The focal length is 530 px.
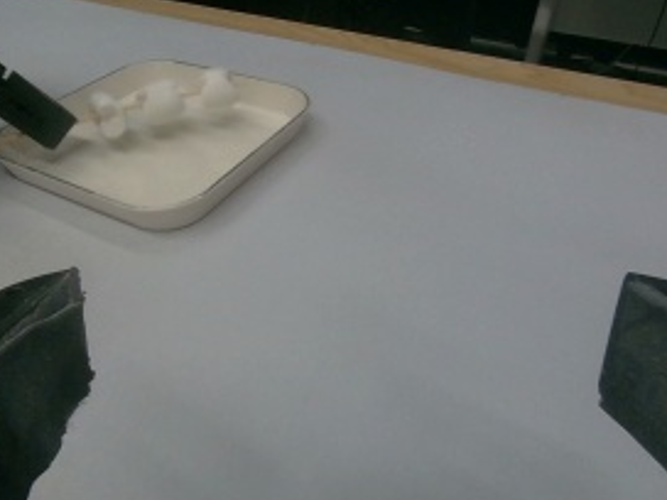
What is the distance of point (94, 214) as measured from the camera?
271mm

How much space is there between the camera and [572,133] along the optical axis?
1.128 feet

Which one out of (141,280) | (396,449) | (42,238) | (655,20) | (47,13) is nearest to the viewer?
(396,449)

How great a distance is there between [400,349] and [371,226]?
0.077 m

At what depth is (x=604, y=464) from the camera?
0.579ft

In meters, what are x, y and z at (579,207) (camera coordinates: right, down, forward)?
(0.125, -0.022, 0.284)

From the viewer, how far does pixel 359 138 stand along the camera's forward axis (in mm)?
336

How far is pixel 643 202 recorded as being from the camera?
0.948 ft

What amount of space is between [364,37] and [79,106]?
0.296 meters

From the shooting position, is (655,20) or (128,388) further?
(655,20)

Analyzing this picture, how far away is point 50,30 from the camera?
1.592 ft

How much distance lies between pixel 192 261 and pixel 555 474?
168 millimetres

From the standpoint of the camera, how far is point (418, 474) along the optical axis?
0.171 m

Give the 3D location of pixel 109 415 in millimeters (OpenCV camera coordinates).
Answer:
(-80, 59, 182)

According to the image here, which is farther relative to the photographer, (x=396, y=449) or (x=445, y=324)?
(x=445, y=324)

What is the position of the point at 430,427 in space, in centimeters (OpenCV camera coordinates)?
(3.3, 6.1, 18.4)

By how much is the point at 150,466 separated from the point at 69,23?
1.590 ft

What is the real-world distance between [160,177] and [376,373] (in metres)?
0.172

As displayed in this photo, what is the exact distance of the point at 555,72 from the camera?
1.533 ft

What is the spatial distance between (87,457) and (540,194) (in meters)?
0.248

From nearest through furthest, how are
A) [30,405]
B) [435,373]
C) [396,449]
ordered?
[30,405], [396,449], [435,373]

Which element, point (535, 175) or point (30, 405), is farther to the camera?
point (535, 175)

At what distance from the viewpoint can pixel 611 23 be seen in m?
1.533
